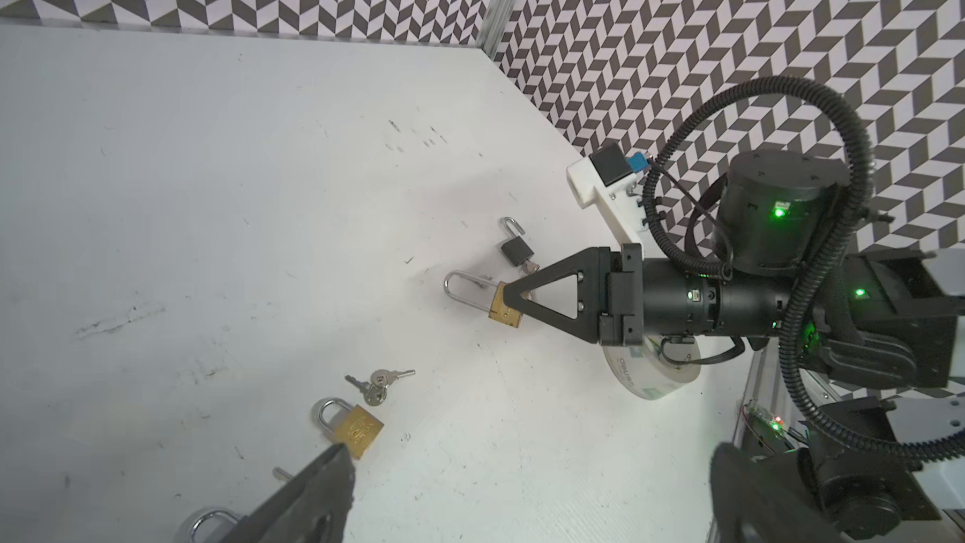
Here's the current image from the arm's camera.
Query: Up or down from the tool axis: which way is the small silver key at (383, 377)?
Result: Down.
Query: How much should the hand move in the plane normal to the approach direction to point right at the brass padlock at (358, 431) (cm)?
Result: 11.2 centimetres left, 11.9 centimetres down.
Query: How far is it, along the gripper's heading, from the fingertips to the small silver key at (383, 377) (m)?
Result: Approximately 0.148 metres.
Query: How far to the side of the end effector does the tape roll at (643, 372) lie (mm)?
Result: 124 millimetres right.
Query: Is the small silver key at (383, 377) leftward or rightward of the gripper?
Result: Left.
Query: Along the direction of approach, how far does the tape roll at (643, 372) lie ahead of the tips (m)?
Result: Approximately 0.220 metres.
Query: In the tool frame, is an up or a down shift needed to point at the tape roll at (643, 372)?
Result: Down.
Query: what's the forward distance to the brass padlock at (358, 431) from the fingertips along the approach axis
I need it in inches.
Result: Approximately 4.3 inches.
